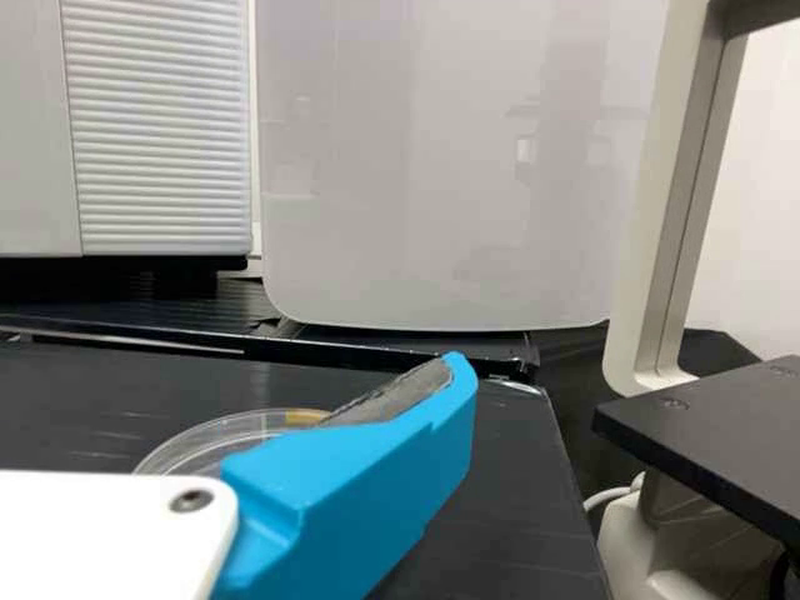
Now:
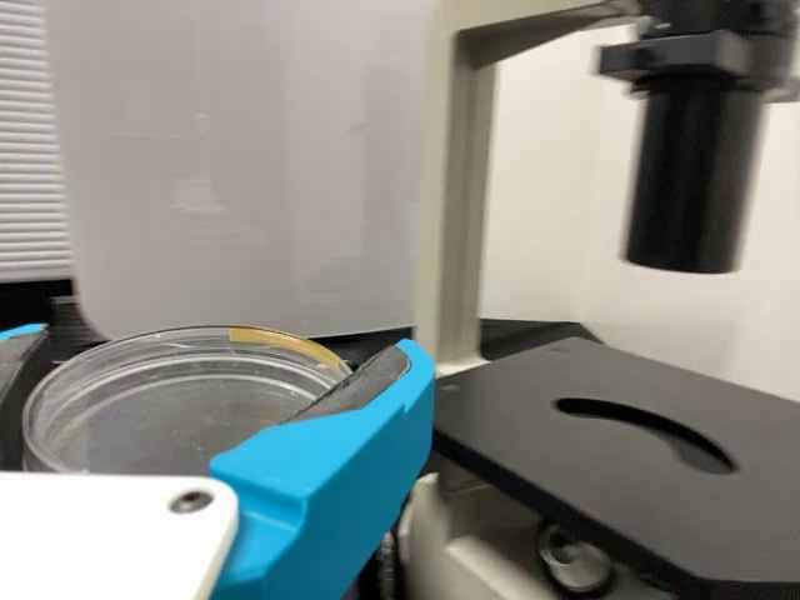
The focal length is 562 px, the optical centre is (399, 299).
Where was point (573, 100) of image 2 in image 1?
[739, 85]
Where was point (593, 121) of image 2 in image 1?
[760, 110]
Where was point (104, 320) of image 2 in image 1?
[281, 297]
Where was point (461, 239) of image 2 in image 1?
[679, 235]
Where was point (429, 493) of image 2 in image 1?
[629, 517]
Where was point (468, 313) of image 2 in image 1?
[673, 321]
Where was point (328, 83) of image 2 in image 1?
[528, 57]
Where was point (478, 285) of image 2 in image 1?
[689, 288]
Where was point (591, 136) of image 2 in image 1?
[757, 126]
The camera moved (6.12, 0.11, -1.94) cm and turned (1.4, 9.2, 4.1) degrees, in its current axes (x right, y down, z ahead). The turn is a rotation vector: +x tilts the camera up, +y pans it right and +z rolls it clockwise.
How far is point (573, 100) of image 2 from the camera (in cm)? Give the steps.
Same point in image 1: (739, 85)
Lens distortion: small
With the camera's turn undone = (739, 85) rotated by (-1.4, -9.2, -4.1) degrees = (610, 97)
Shift in x = 610 - 573 = 37 px
Pixels from centre = 610 - 399 = 211 px
Depth = (focal length × move right - pixels from centre × move ahead) / shift = (562 × 6.12 - 211 × (-1.94)) / 37 = (3439.44 - (-409.34)) / 37 = 3848.78 / 37 = 104.0 cm
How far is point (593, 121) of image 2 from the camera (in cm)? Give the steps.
Same point in image 1: (760, 110)
Lens distortion: small
With the camera's turn undone = (760, 110) rotated by (-1.4, -9.2, -4.1) degrees = (629, 120)
Shift in x = 629 - 593 = 36 px
Pixels from centre = 629 - 399 = 230 px
Depth = (focal length × move right - pixels from centre × move ahead) / shift = (562 × 6.12 - 230 × (-1.94)) / 36 = (3439.44 - (-446.2)) / 36 = 3885.64 / 36 = 107.9 cm
